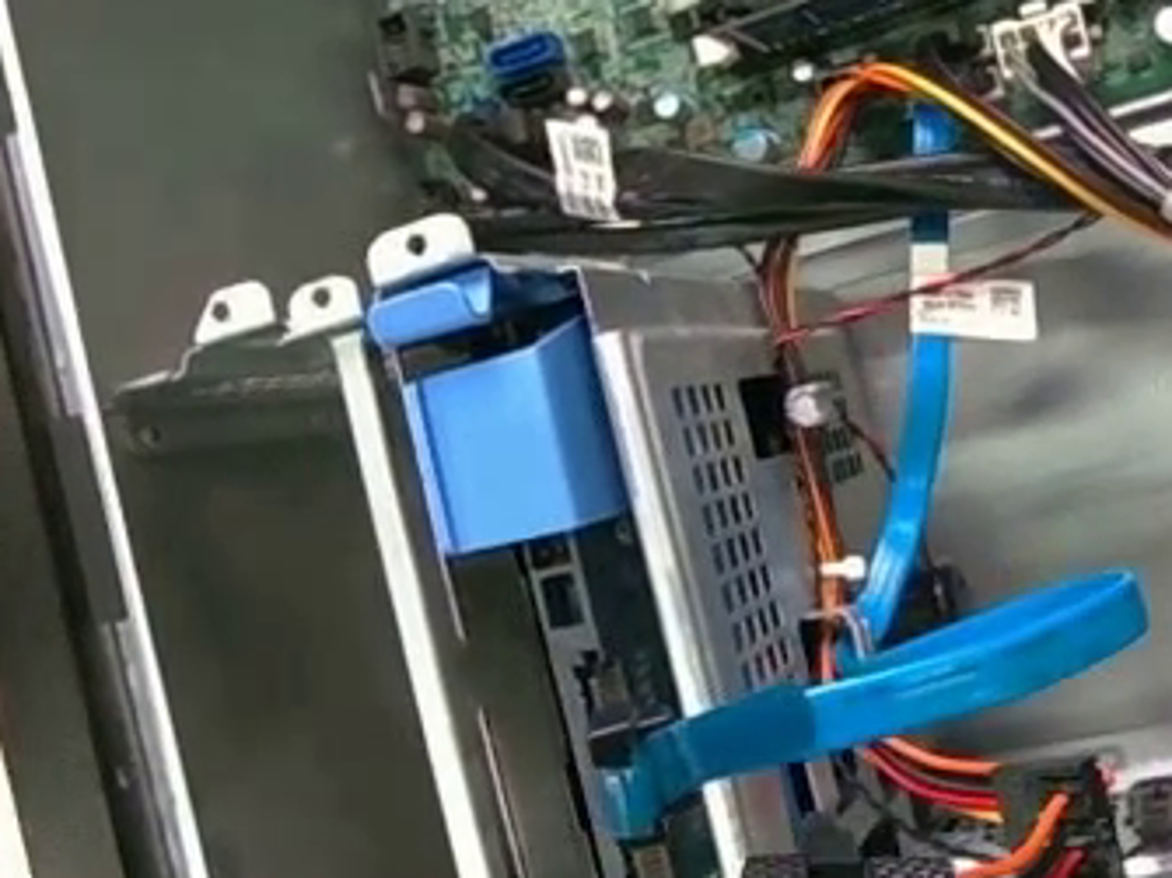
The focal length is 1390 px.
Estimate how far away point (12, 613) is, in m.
0.208
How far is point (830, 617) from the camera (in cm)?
26.0
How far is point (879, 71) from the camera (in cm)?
28.6
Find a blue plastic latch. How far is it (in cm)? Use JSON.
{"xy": [516, 425], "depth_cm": 19.8}
